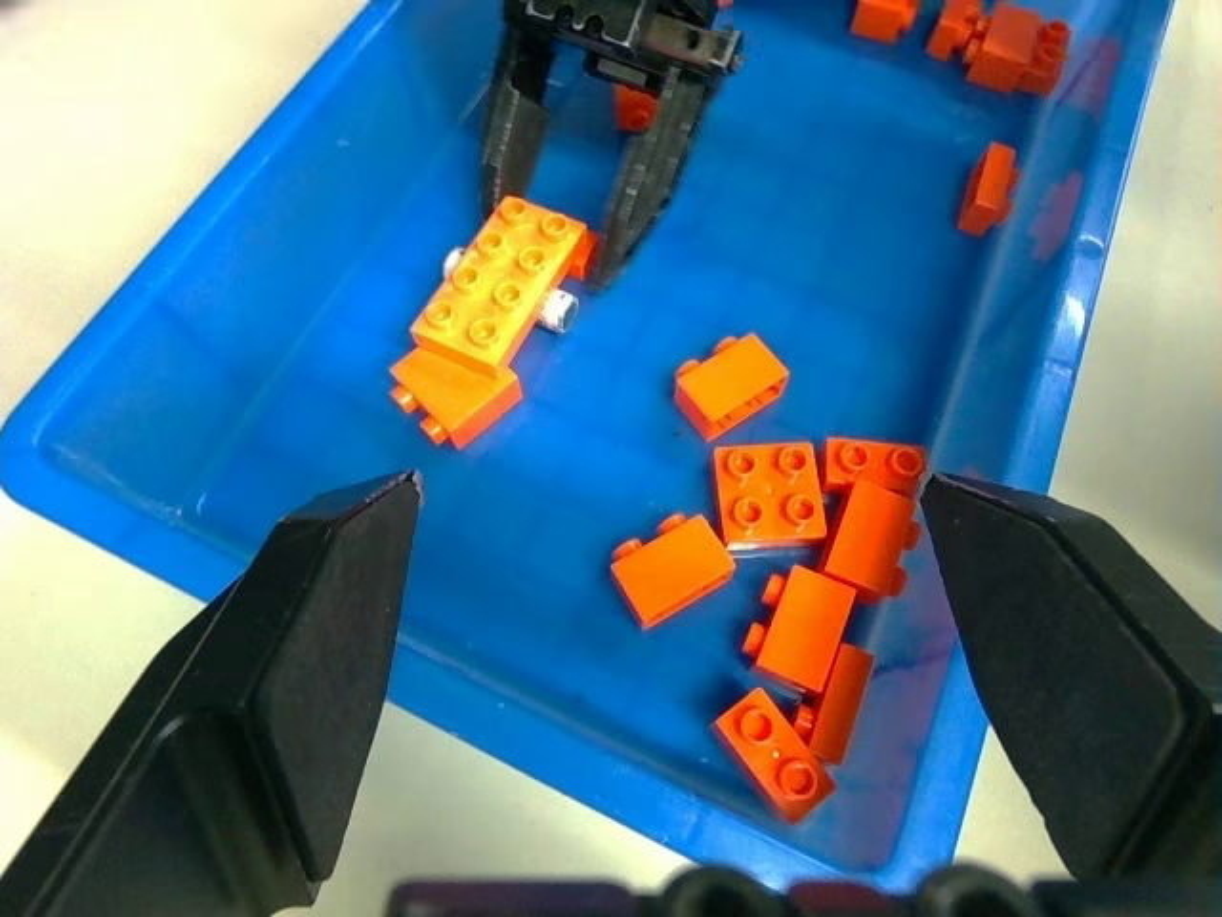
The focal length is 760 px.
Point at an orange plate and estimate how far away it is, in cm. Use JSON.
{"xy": [673, 572], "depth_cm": 19.9}
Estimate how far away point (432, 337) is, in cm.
21.8
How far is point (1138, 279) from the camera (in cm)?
25.2
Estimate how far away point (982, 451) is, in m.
0.18
